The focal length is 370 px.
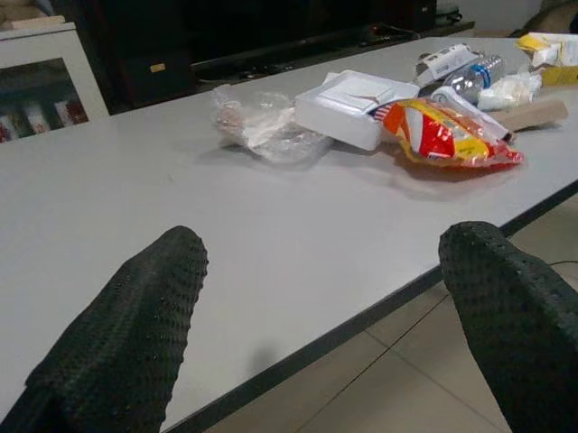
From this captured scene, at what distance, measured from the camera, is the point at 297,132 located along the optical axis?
1.394 feet

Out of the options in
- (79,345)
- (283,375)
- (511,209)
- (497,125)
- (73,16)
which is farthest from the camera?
(73,16)

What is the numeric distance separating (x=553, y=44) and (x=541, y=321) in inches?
24.28

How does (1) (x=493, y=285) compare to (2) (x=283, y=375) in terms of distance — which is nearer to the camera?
(1) (x=493, y=285)

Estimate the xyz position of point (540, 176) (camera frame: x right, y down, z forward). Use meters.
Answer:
(0.220, -0.033, 0.322)

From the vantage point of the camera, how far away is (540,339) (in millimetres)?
62

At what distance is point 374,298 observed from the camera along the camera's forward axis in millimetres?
227

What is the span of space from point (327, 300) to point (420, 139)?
0.174 meters

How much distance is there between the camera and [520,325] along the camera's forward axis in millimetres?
67

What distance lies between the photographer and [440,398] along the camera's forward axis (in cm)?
86.1

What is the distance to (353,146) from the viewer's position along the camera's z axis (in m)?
0.425

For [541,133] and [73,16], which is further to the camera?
[73,16]

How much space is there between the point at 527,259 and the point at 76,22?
1.452 m

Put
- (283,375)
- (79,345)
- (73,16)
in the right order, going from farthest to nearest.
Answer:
1. (73,16)
2. (283,375)
3. (79,345)

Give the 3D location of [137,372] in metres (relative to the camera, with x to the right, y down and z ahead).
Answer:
(-0.027, 0.028, 0.063)

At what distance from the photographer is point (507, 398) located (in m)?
0.071

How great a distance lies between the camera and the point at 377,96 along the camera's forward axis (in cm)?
43.2

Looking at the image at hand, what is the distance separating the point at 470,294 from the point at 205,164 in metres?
0.392

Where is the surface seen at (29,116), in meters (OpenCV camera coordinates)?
(-0.746, -0.275, 1.042)

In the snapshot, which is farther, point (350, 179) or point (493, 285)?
point (350, 179)

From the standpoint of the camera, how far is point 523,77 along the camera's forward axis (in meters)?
0.459

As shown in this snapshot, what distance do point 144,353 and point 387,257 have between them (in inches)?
8.42

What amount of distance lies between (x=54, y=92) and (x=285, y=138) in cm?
94.6
